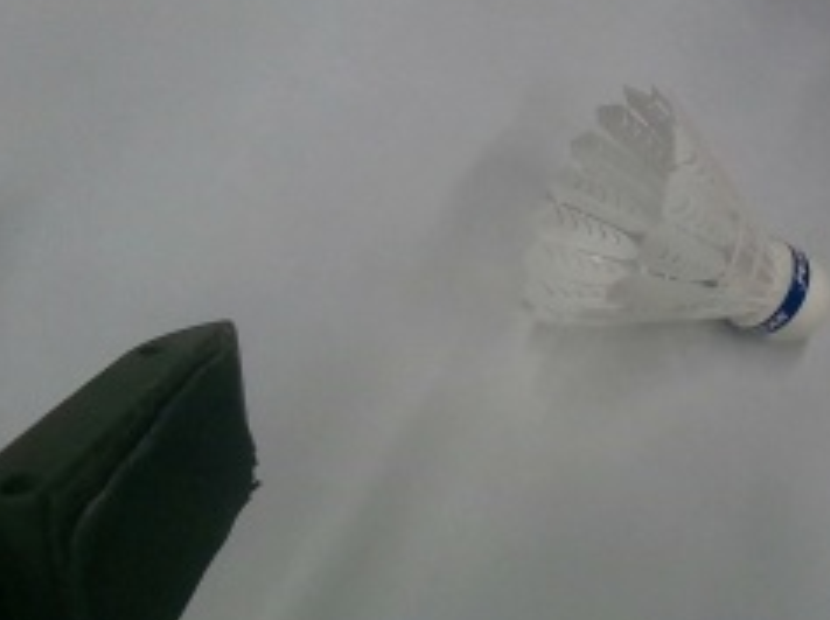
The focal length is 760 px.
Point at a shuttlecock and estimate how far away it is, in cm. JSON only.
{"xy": [674, 232], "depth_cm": 16.7}
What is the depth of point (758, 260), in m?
0.193
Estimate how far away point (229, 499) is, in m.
0.087
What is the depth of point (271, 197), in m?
0.203
